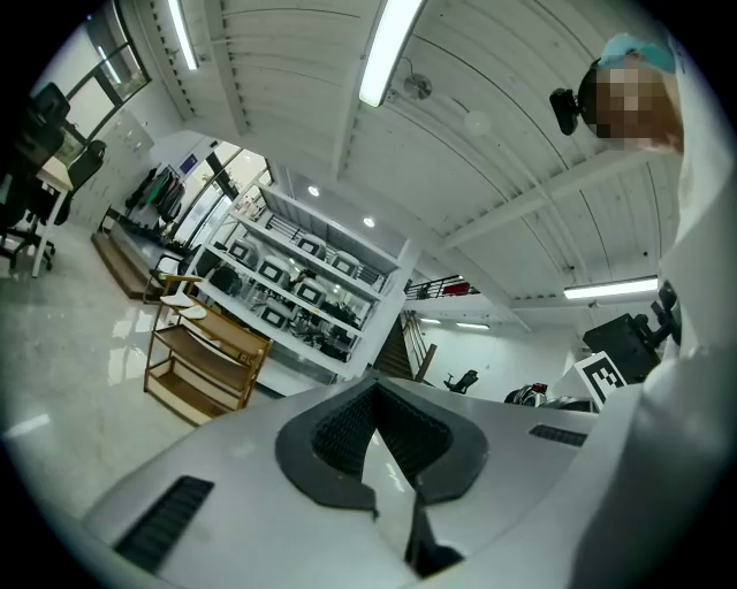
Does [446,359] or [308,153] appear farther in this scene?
[446,359]

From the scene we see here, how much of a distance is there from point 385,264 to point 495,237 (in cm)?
159.4

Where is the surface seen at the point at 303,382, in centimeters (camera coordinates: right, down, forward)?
(-81.2, 104.3, 183.7)

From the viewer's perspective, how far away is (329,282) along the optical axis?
2276mm

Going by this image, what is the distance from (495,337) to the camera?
4225 millimetres

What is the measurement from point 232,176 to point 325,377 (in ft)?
21.33

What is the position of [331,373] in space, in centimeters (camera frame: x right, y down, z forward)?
(-54.2, 103.7, 211.9)

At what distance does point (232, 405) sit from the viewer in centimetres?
97.3

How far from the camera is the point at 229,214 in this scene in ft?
4.65

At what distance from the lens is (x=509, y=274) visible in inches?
99.00

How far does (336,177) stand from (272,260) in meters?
1.53

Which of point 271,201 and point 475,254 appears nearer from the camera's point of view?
point 271,201

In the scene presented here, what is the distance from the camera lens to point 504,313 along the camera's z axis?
3.73m

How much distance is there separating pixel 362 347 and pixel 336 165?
93.23 inches

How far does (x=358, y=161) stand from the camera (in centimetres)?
200.0

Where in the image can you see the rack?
(205, 351)

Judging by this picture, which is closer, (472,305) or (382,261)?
(382,261)

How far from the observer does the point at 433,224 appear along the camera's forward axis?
250.6 centimetres
